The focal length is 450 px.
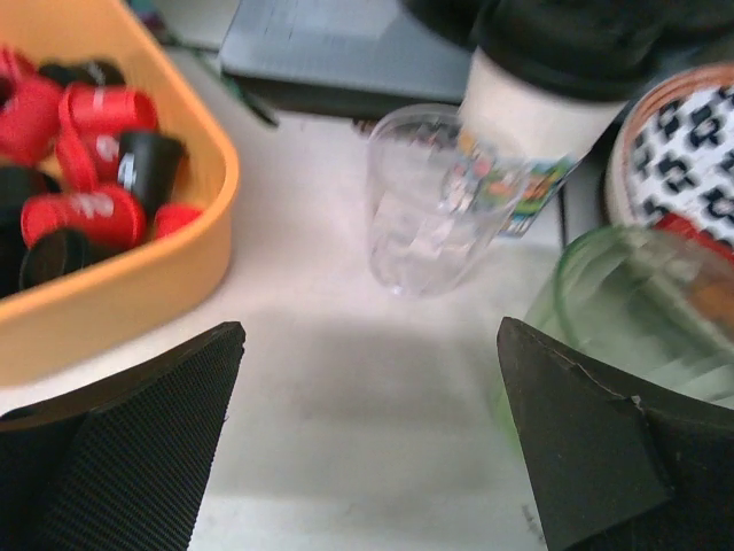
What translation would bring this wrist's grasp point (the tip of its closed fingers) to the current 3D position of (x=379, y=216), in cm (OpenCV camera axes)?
(0.9, -4.6, 5.4)

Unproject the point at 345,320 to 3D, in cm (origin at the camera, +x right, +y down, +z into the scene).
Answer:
(-1.3, 2.2, 23.2)

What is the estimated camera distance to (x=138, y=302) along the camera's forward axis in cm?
18.4

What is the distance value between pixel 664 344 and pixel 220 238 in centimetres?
19.4

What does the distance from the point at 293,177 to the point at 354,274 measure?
8.4cm

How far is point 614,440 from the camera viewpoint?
78mm

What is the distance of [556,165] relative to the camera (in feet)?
0.757

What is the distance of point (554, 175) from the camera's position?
23.6cm

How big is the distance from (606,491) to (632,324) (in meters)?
0.138

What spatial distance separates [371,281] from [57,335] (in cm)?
14.5

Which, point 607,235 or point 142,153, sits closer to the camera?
point 607,235

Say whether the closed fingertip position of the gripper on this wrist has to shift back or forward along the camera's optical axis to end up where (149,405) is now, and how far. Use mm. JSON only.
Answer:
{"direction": "back", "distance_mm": 59}

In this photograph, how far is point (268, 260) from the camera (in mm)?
248

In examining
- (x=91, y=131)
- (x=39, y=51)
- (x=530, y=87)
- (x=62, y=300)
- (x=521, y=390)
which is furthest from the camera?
(x=39, y=51)

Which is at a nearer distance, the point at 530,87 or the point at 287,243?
the point at 530,87

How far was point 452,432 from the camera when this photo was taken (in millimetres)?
205

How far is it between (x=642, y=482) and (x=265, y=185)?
0.254 meters

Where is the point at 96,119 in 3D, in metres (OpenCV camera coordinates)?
(-0.154, -0.089, 0.252)

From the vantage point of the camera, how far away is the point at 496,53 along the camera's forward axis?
20.0cm

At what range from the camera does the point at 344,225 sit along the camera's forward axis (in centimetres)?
27.0

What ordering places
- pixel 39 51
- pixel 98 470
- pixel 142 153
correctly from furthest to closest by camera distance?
pixel 39 51, pixel 142 153, pixel 98 470

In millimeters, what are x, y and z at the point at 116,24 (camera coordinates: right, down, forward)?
(-156, -156, 274)

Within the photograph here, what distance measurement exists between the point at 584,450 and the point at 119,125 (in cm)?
27.7

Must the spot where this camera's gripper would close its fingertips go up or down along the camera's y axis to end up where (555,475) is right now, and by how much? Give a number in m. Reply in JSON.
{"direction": "down", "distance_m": 0.028}

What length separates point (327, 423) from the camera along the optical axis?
20.0 centimetres

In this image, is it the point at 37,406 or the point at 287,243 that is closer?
the point at 37,406

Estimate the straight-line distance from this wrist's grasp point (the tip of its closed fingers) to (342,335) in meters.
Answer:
0.079
